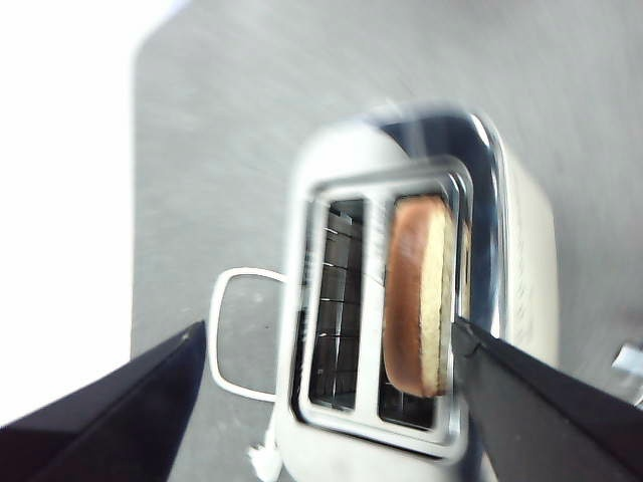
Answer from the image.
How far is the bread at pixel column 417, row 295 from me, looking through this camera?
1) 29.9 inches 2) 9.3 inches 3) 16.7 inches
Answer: 2
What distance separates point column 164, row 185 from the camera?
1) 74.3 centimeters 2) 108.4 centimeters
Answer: 1
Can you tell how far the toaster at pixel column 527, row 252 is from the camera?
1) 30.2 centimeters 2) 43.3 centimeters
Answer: 1
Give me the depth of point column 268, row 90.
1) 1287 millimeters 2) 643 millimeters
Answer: 2
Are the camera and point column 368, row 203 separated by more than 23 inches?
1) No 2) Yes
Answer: 1
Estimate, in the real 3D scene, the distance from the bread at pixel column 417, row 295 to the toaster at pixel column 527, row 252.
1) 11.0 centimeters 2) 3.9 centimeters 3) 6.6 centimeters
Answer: 1
